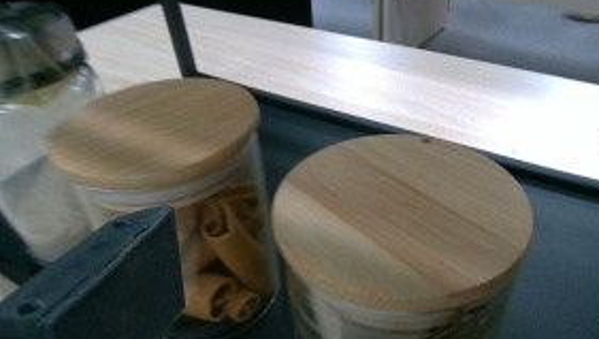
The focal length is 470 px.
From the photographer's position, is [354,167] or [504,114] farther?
[504,114]

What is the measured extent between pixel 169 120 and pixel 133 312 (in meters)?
0.145

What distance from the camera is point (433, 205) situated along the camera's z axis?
0.517 feet

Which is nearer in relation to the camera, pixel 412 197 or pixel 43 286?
pixel 43 286

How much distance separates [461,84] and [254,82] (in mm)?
218

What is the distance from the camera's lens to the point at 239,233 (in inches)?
8.37

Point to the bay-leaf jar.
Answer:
[399, 288]

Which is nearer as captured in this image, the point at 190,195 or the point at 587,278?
the point at 190,195

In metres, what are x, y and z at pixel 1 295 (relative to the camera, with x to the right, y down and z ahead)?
(-0.181, 0.078, 0.300)

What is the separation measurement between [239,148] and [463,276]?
0.108 metres

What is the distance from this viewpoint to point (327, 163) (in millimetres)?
185

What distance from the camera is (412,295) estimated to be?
0.425ft

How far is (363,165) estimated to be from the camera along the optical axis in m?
0.180

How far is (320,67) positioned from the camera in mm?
530

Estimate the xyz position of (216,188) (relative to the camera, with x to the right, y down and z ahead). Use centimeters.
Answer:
(-3.4, 0.8, 19.6)

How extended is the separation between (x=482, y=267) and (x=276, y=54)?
472 millimetres

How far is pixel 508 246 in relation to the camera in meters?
0.139

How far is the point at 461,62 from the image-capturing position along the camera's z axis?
0.512 metres
